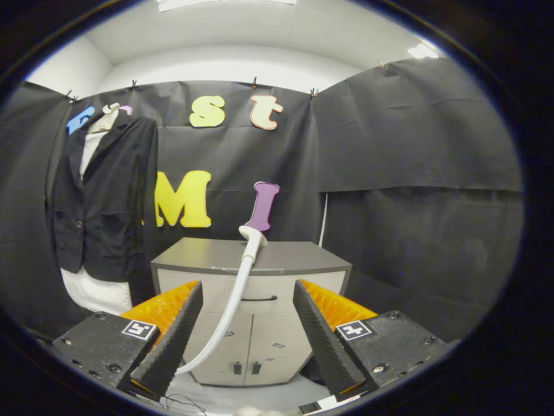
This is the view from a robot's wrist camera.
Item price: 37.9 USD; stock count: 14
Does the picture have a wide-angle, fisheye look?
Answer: Yes, the view is curved and the corners are dark, as with a fisheye lens.
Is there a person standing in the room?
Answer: No, nobody is visible.
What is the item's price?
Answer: The item's price is 37.9 USD.
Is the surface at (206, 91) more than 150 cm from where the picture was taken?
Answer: No
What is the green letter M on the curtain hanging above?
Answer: The letter M is yellow, not green, and it is above the left part of the cabinet.
